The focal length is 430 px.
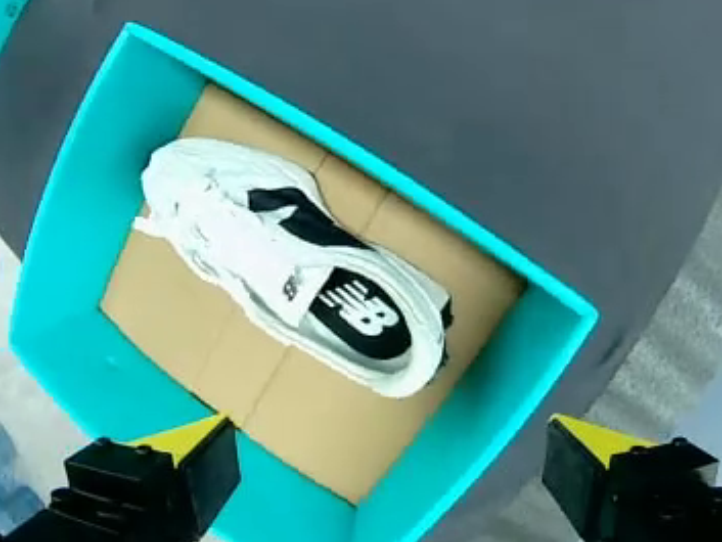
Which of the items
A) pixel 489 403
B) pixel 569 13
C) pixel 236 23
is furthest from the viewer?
pixel 236 23

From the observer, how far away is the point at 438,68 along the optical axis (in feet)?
1.148

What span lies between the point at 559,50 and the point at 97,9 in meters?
0.531

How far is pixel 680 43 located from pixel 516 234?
11.11 inches

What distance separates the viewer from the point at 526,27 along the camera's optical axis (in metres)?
0.333

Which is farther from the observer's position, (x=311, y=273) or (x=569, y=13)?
(x=569, y=13)

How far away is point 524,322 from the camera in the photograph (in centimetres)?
31.6

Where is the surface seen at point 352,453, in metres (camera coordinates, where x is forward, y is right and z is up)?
(0.400, -0.010, -0.179)

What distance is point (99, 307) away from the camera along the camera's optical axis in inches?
16.71

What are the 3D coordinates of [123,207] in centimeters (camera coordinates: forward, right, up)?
(37.5, -23.3, 6.0)

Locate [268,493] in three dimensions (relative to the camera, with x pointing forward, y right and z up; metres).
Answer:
(0.357, -0.088, -0.206)

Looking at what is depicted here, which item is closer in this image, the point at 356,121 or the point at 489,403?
the point at 489,403

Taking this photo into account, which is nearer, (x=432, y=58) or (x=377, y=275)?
(x=377, y=275)

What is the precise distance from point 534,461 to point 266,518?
10.40 inches

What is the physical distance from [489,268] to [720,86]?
33.4 centimetres

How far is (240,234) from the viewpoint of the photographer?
0.941ft

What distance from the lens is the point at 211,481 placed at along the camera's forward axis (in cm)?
9.0

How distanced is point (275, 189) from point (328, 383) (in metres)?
0.184

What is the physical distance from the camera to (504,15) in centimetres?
33.4

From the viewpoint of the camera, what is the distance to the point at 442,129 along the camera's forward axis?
0.356 meters

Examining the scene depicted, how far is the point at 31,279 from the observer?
293mm

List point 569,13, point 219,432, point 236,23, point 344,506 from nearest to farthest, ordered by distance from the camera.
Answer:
1. point 219,432
2. point 569,13
3. point 236,23
4. point 344,506

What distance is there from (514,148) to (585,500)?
0.326 metres
